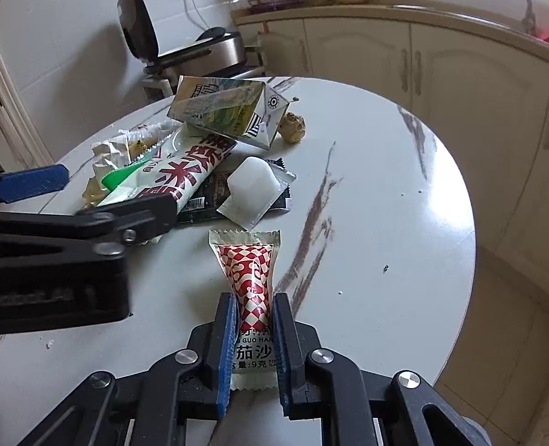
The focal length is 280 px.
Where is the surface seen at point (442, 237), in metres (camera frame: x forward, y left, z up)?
(0.145, -0.098, -0.007)

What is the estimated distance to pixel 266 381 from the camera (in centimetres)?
9.4

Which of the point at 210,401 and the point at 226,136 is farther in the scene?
the point at 226,136

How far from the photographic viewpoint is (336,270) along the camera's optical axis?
0.471ft

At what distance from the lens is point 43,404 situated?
0.321 ft

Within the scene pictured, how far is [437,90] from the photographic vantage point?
675mm

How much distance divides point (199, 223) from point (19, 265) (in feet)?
0.455

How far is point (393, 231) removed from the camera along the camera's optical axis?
0.155 metres

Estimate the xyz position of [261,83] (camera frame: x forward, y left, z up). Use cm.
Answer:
(20.4, 0.8, 11.0)

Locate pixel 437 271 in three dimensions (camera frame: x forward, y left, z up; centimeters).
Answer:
(13.0, -8.6, -2.5)

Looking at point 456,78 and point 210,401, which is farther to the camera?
point 456,78

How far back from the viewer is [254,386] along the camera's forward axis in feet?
0.306

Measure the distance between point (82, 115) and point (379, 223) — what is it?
3.899 ft

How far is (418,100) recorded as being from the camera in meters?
0.751

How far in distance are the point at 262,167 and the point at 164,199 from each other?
65 mm

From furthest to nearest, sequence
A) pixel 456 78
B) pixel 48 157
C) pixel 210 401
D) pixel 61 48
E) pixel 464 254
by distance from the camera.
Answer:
pixel 48 157 > pixel 61 48 > pixel 456 78 > pixel 464 254 > pixel 210 401

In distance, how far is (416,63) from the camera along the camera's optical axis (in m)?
0.673

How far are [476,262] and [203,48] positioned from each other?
1.254m

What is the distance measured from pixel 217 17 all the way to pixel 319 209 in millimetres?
1308

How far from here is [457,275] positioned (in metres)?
0.125

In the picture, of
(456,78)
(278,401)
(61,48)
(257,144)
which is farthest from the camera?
(61,48)

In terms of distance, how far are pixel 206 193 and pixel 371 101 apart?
0.736 feet

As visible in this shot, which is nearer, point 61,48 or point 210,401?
point 210,401
